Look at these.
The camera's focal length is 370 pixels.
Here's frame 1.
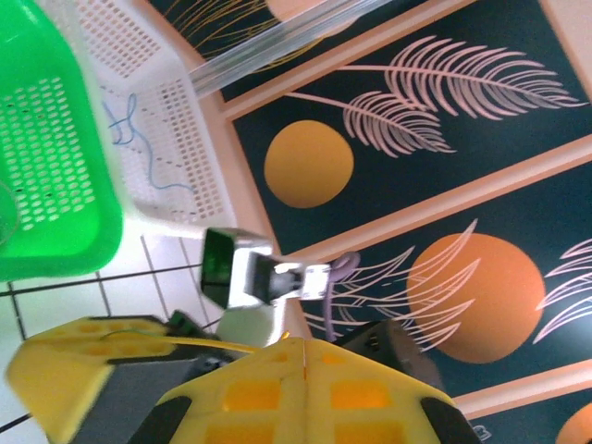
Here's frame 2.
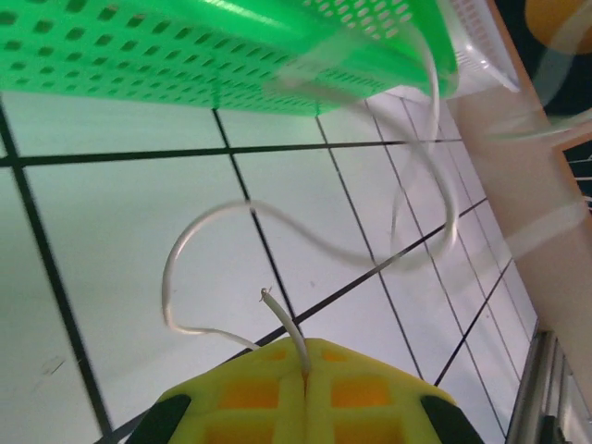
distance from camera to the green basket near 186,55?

It's about 13 cm away.

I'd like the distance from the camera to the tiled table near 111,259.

I'd estimate 14 cm.

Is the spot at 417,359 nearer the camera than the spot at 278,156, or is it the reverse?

The closer one is the spot at 278,156.

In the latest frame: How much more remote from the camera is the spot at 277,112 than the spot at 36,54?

By about 13 cm.

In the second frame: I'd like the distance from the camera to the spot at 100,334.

That's 13 cm.

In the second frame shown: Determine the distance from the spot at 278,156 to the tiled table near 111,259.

About 12 cm apart.

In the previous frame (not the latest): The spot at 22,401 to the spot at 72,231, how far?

Around 20 cm, point to point.

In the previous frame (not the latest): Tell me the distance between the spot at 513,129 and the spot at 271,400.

The distance is about 73 cm.

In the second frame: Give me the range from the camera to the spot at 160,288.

The depth is 15 cm.

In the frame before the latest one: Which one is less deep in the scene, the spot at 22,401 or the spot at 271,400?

That would be the spot at 271,400.

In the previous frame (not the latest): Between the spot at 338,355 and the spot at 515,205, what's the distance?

68 cm

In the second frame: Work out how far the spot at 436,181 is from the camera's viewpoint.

Roughly 41 cm from the viewpoint.

